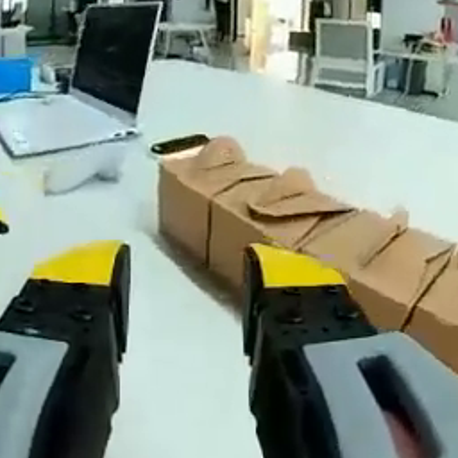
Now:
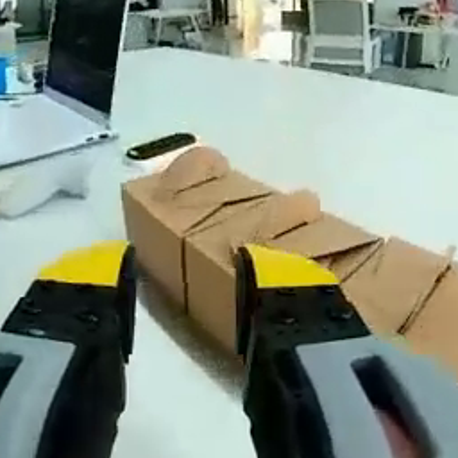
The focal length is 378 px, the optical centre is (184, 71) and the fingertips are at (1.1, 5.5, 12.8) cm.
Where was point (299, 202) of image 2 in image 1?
[294, 177]
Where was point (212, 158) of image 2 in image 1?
[231, 146]
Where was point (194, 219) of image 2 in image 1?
[219, 188]
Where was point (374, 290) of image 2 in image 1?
[343, 237]
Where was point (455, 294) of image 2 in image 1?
[408, 248]
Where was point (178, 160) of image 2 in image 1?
[206, 145]
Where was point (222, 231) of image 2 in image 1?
[240, 196]
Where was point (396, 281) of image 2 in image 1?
[361, 234]
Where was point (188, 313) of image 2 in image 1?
[208, 266]
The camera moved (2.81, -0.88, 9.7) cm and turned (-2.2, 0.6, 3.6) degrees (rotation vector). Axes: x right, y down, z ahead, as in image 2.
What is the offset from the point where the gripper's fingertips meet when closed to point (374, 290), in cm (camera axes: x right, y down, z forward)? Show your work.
Match in image 1: (343, 237)
Lens distortion: too large to triangulate
Depth by eye: about 15.9 cm
Right of the camera: about 10.2 cm
Down from the camera: about 11.8 cm
Offset = (right, down, depth) - fingertips = (10.2, 11.8, 15.9) - (1.1, 5.5, 12.8) = (9.1, 6.3, 3.1) cm
If I closed now, would that point be between the fingertips? no
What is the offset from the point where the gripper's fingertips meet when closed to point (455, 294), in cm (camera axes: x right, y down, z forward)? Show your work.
Match in image 1: (408, 248)
Lens distortion: too large to triangulate
Depth by eye: about 13.6 cm
Right of the camera: about 14.4 cm
Down from the camera: about 11.9 cm
Offset = (right, down, depth) - fingertips = (14.4, 11.9, 13.6) - (1.1, 5.5, 12.8) = (13.3, 6.4, 0.8) cm
If I closed now, would that point be between the fingertips? no
